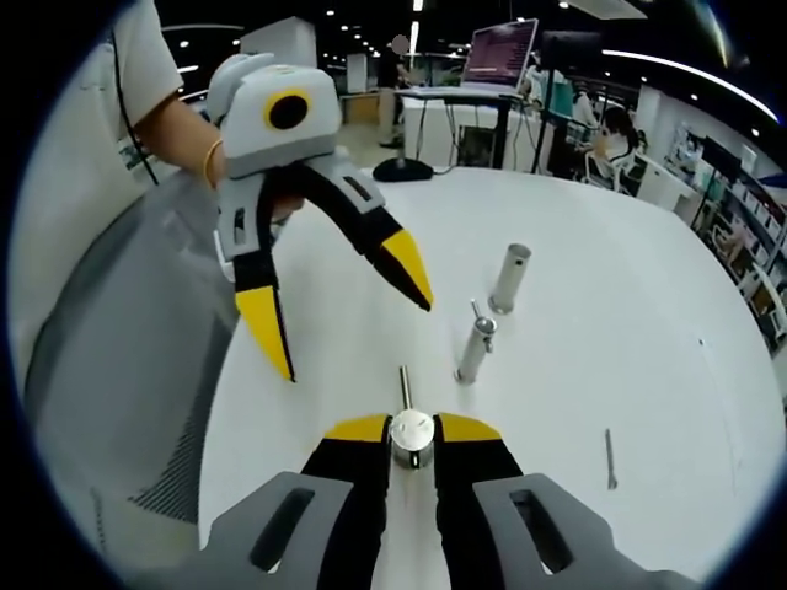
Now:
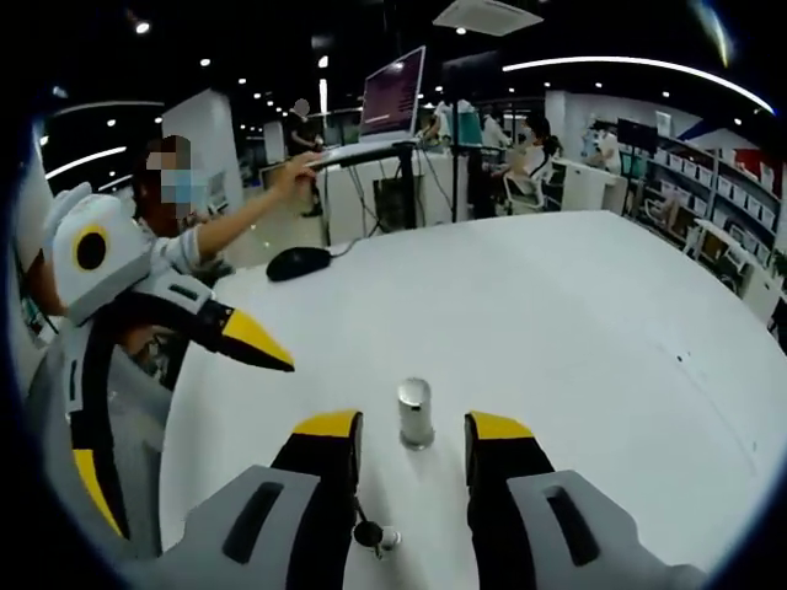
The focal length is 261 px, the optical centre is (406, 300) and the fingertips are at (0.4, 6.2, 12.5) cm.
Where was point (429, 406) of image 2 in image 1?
[525, 268]
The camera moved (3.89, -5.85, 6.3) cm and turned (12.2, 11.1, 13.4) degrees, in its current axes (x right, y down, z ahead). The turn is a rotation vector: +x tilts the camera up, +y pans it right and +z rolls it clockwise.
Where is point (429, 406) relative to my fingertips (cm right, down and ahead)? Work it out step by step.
In image 1: (525, 268)
Lens distortion: too large to triangulate
Estimated depth: about 13.9 cm
Right of the camera: about 1.3 cm
Down from the camera: about 6.0 cm
From the fingertips = (right, down, depth) - fingertips = (1.3, 6.0, 13.9) - (0.4, 6.2, 12.5) = (0.9, -0.2, 1.4) cm
Between the fingers? maybe
